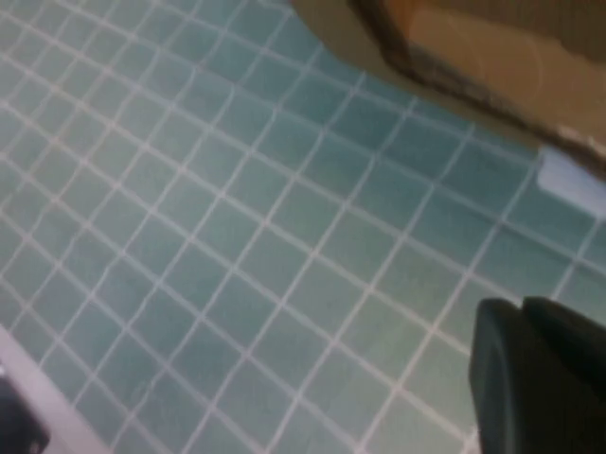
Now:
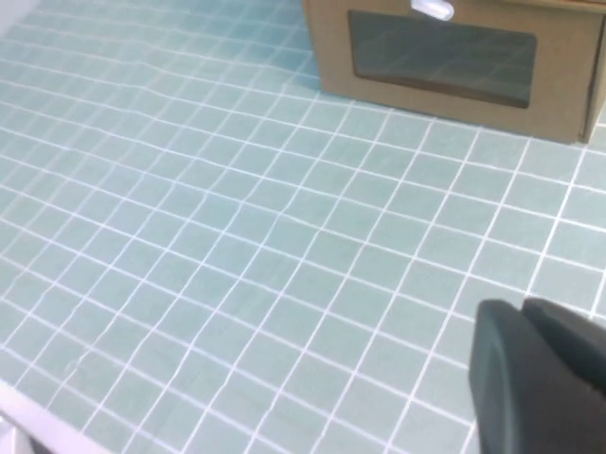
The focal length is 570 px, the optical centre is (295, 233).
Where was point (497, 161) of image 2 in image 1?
out of view
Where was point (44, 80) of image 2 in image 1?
out of view
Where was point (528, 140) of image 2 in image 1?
out of view
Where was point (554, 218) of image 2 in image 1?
out of view
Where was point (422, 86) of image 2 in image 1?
out of view
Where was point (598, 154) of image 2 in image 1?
out of view
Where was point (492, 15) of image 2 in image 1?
out of view
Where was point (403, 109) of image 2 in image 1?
out of view
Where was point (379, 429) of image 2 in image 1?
out of view
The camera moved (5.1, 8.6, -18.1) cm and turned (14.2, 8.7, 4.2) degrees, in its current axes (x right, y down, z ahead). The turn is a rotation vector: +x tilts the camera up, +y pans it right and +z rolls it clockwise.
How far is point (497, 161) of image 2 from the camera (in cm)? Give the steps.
Same point in image 1: out of view, so can't triangulate
Depth ≈ 54.6 cm
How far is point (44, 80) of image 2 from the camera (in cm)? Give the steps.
Same point in image 1: out of view, so can't triangulate
Depth ≈ 81.2 cm
